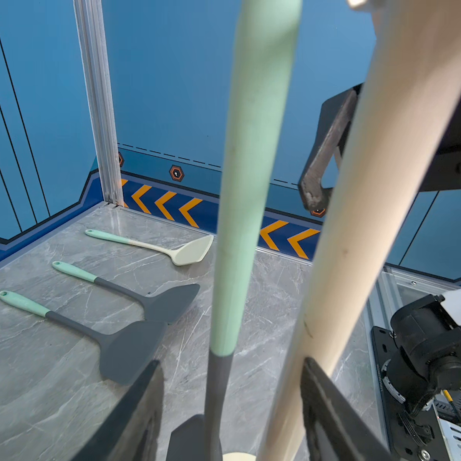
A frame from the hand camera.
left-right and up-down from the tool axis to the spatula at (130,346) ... Left: 154 mm, then down: 236 mm.
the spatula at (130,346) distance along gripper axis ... 205 mm.
